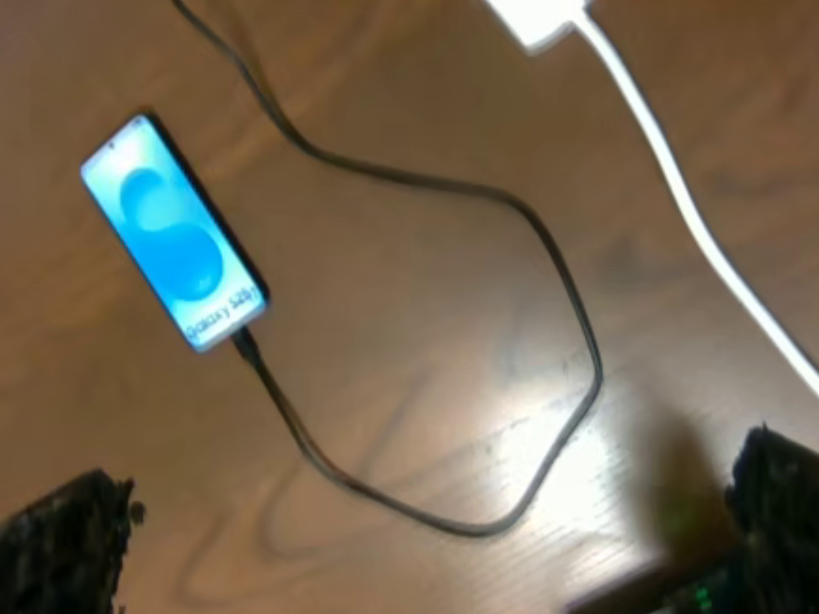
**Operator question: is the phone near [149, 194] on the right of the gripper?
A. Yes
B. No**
B

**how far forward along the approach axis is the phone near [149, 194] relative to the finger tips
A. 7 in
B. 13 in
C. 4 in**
B

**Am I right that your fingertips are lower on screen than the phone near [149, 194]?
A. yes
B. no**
A

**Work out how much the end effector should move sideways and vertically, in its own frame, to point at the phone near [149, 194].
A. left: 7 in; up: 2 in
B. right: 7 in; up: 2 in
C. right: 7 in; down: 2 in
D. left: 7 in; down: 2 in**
D

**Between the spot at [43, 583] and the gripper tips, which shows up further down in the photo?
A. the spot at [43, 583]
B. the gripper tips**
A

